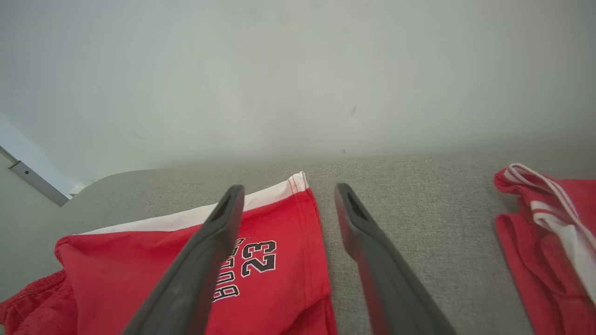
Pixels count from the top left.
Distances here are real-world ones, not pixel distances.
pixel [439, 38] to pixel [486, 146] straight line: 19.4 cm
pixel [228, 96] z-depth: 40.8 cm
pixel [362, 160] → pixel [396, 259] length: 21.4 cm
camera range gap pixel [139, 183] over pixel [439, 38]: 5.7 cm
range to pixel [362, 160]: 27.2 cm
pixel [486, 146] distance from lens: 35.7 cm
